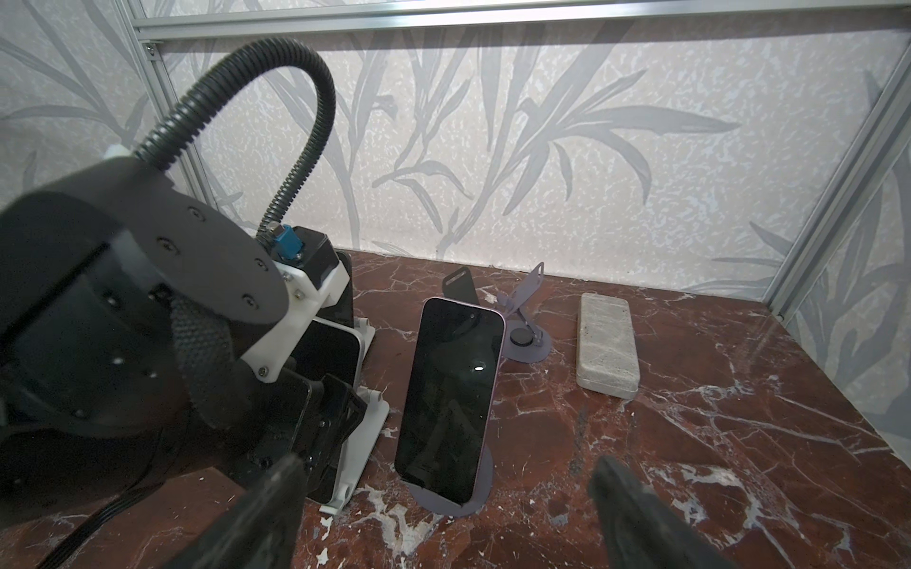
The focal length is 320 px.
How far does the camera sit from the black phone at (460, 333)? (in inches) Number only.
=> 10.2
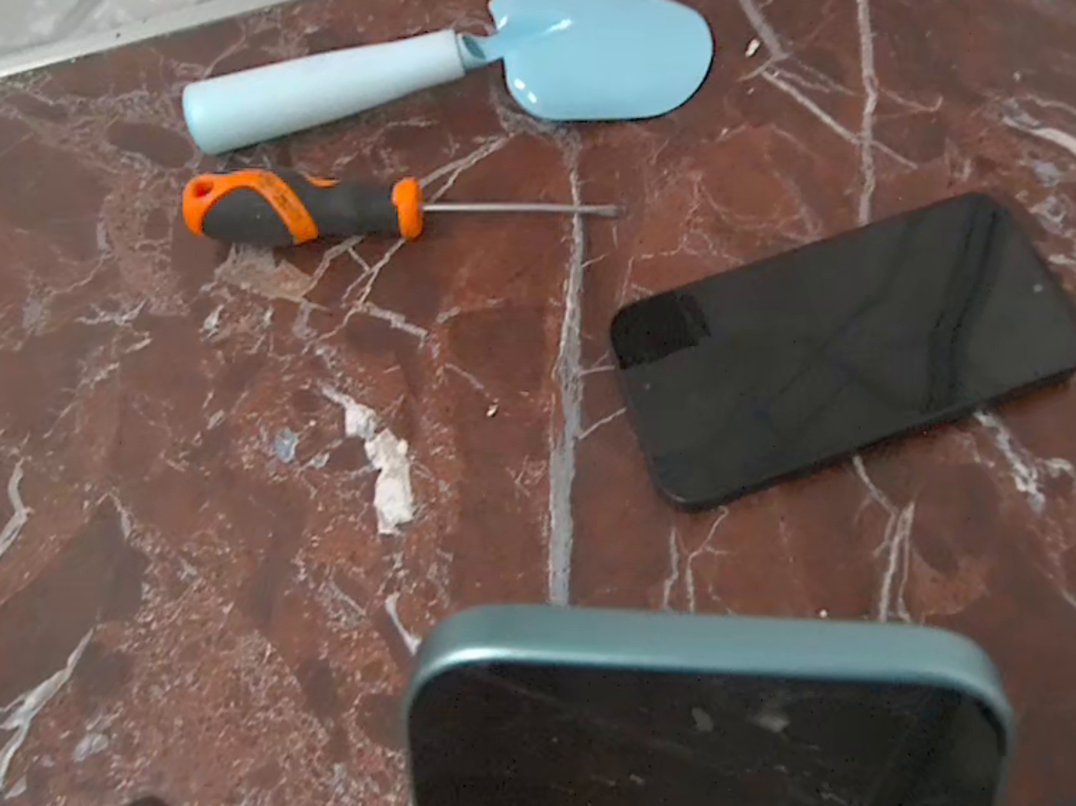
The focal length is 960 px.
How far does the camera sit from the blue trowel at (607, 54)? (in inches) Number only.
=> 14.7
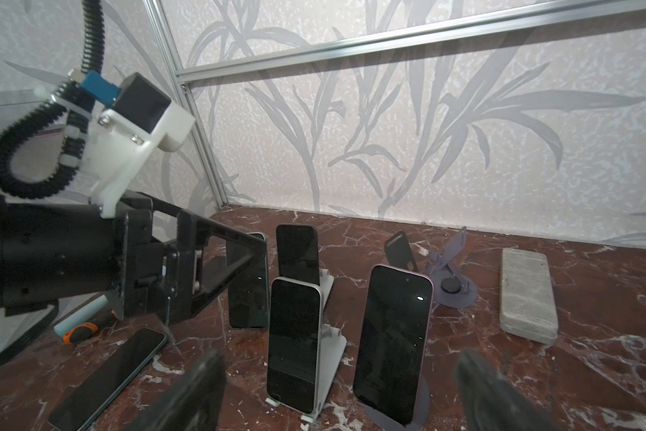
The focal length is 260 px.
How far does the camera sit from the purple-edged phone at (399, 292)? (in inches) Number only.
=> 11.2
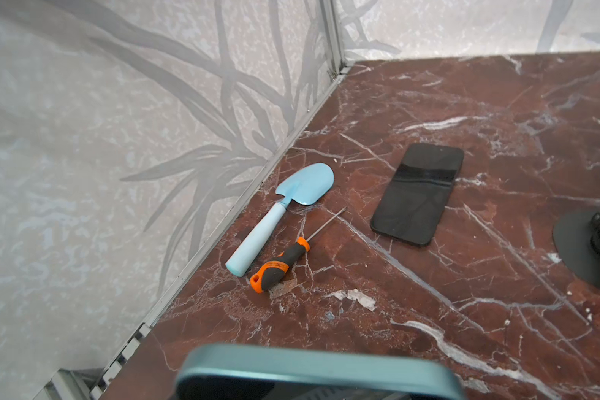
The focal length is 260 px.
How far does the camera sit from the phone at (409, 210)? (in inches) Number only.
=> 12.0
